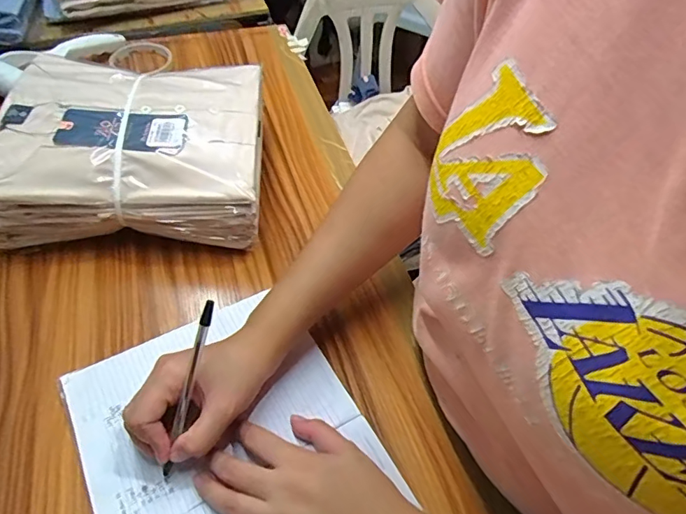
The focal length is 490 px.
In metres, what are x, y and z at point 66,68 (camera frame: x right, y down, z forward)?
(-0.299, -0.204, 0.501)

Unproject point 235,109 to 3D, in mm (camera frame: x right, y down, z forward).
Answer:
(-108, -147, 477)

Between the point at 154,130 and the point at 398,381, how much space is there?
318mm

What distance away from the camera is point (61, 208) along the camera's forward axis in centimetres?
42.0

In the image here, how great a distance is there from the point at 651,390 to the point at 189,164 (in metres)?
0.387

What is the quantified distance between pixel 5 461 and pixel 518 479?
1.184ft

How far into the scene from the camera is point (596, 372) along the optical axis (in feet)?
0.561

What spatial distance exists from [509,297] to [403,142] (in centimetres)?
20.7

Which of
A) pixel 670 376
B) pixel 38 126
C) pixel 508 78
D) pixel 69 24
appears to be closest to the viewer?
pixel 670 376

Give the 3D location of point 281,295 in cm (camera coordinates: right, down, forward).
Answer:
(-5.0, 3.1, 38.6)

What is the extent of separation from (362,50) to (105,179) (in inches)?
36.26

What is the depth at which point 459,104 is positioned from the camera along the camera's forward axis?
23.2 centimetres

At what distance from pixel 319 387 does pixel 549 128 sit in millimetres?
280

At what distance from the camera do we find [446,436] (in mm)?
385

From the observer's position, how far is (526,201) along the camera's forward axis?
0.639ft

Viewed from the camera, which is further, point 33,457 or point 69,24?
point 69,24

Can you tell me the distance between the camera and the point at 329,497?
31.1 centimetres

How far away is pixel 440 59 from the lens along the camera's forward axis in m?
0.311

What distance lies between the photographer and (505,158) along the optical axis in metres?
0.200

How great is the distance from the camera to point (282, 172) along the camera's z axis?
22.15 inches

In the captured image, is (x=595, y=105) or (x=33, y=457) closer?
(x=595, y=105)

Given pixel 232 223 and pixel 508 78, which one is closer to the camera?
pixel 508 78

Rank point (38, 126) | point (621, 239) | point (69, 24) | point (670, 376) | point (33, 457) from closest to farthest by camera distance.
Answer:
1. point (670, 376)
2. point (621, 239)
3. point (33, 457)
4. point (38, 126)
5. point (69, 24)
